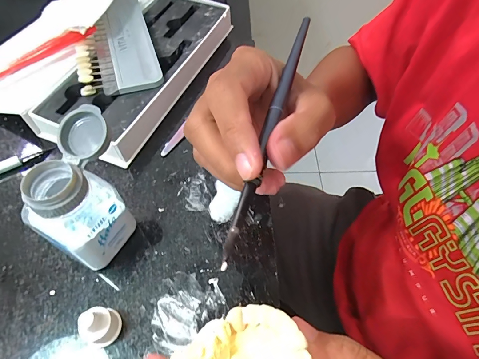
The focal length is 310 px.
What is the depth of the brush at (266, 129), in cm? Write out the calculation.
Edge pixels: (308, 17), (223, 270)
True size parallel to the image plane ≈ 14.2 cm
Apparent size = sqrt((308 - 223)^2 + (270 - 17)^2) = 267 px
Depth = focal length * true size / apparent size = 310 * 14.2 / 267 = 16.5 cm
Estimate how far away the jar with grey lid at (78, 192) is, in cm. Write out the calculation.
Edge pixels: (99, 109), (23, 221)
True size parallel to the image plane ≈ 8.2 cm
Apparent size = sqrt((99 - 23)^2 + (221 - 109)^2) = 135 px
Depth = focal length * true size / apparent size = 310 * 8.2 / 135 = 18.8 cm
